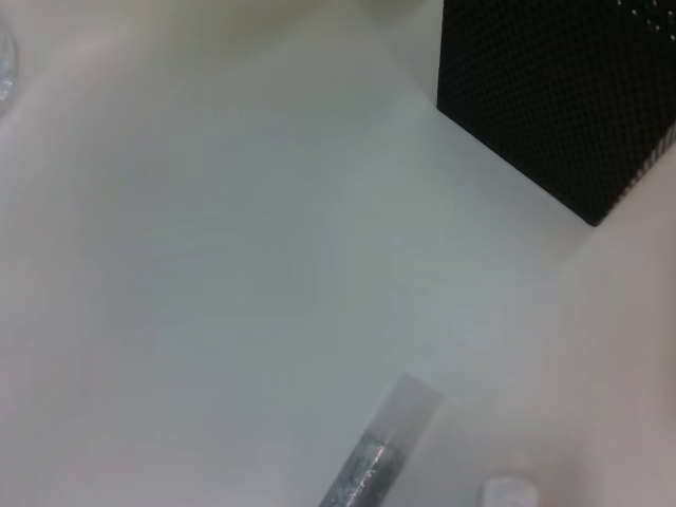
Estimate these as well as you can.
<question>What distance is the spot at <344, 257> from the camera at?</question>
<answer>8.7 inches.</answer>
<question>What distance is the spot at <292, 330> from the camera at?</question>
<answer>8.4 inches.</answer>
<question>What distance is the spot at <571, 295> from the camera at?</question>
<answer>8.2 inches.</answer>
